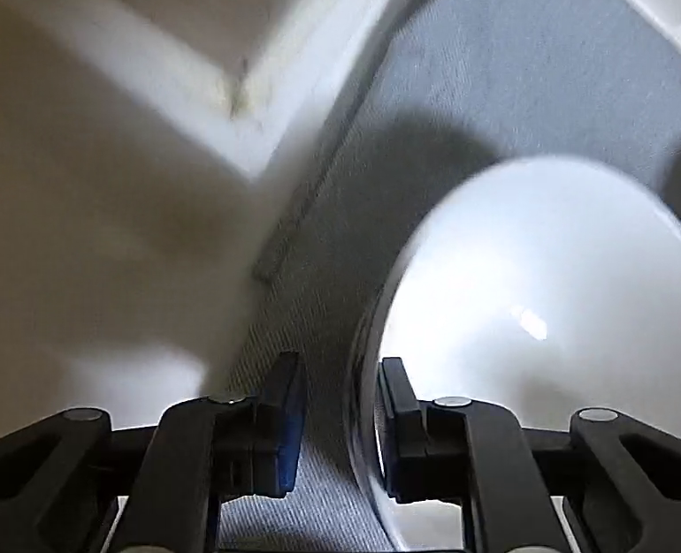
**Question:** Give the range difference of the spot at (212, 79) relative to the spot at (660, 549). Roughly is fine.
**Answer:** by 6 cm

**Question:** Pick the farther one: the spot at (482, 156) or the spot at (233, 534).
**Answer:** I'd go with the spot at (482, 156).

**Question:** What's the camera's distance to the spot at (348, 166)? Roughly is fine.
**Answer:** Around 19 cm.

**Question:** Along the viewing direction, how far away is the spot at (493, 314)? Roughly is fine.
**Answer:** 19 cm.

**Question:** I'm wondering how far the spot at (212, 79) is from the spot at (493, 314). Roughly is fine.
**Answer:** It comes to 11 cm.

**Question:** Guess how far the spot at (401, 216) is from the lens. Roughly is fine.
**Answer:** Maybe 19 cm.

